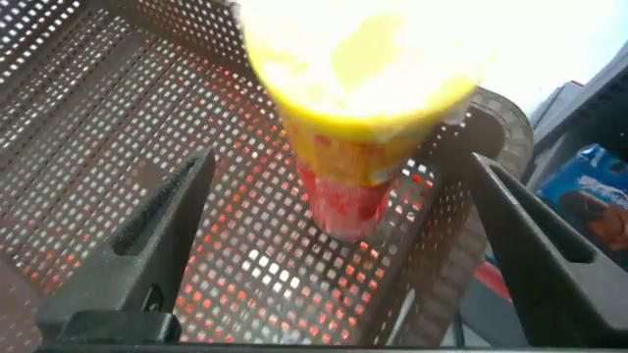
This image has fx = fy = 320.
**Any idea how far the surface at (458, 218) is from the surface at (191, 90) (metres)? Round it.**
It comes to 0.30m.

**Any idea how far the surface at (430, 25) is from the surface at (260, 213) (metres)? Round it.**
It comes to 0.23m.

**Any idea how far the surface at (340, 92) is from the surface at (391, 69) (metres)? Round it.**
It comes to 0.02m.

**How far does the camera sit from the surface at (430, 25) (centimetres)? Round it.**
I'd estimate 11cm.

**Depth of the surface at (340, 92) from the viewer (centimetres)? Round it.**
10cm from the camera.

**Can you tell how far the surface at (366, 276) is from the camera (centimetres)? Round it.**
It's 28cm away.

